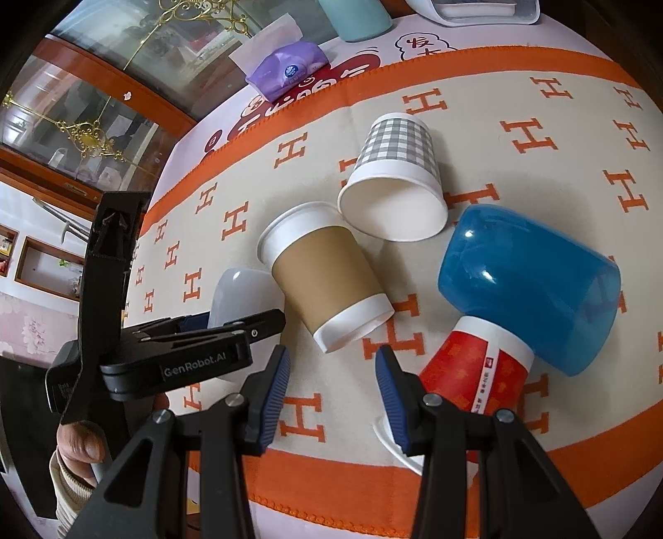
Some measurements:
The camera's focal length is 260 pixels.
Estimate the distance between the camera and the surface at [246, 96]. Tell me briefly. -> Looks like 0.439 m.
From this vantage point, how far off is the surface at [504, 128]? Answer in a sentence. -> It's 0.163 m away.
Which of the surface at [224, 98] and the surface at [505, 418] is at the front, depth-wise? Tell me briefly. -> The surface at [505, 418], it seems.
Assess if the surface at [250, 464] is at a larger distance from the camera than the surface at [198, 261]. (Y/N) -> N
Depth estimate for the surface at [480, 228], please. Answer in a sentence. -> The depth is 0.113 m.
Distance, the surface at [224, 98] to the surface at [504, 128]? Tell me briefly. -> Somewhere around 0.704 m.
how far away is the surface at [198, 261] from the surface at [505, 418]
Tell me briefly. -> roughly 0.366 m
